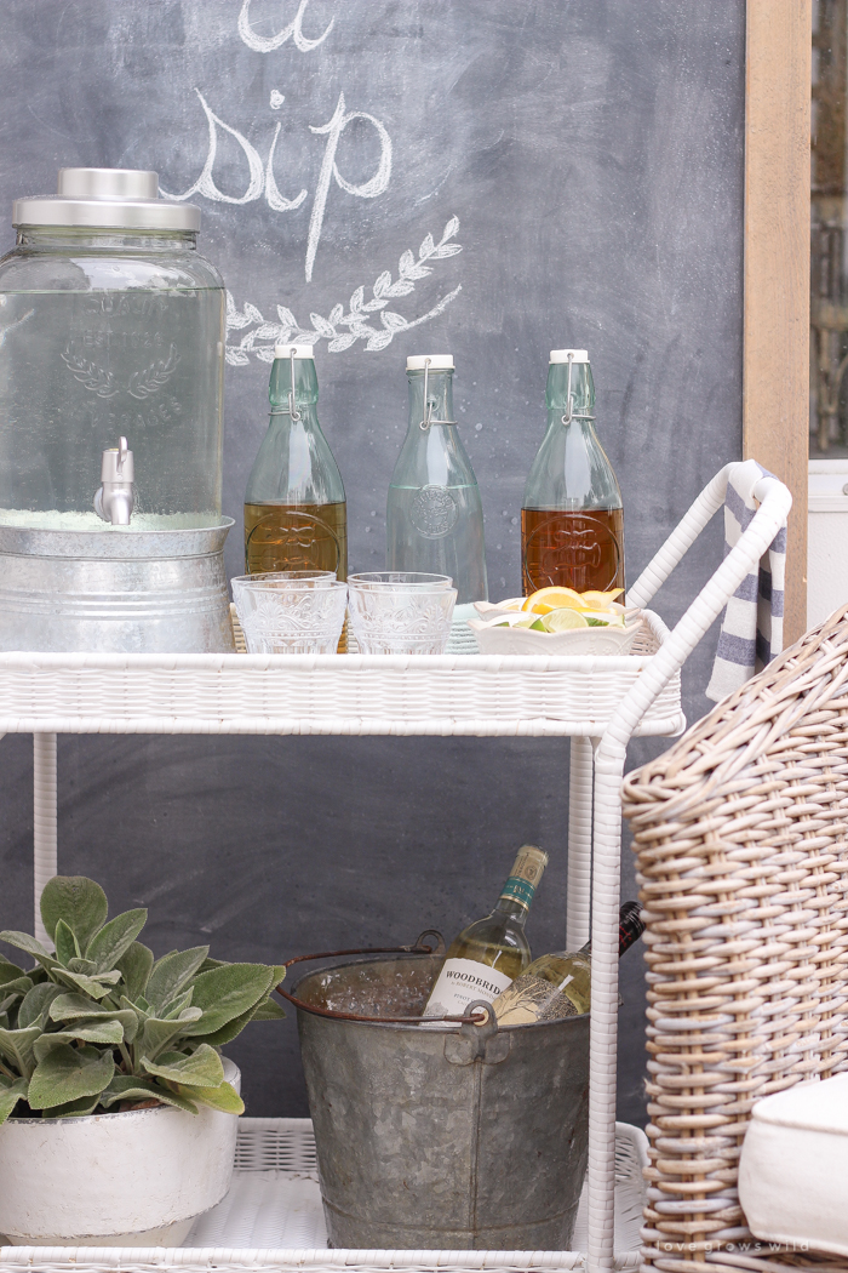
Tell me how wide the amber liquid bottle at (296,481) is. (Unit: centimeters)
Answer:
9 centimeters
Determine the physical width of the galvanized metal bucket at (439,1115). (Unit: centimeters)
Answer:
Something like 33 centimeters.
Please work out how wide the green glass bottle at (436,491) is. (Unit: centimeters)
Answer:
Close to 9 centimeters.
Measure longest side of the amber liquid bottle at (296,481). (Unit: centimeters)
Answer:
It's about 32 centimeters long.
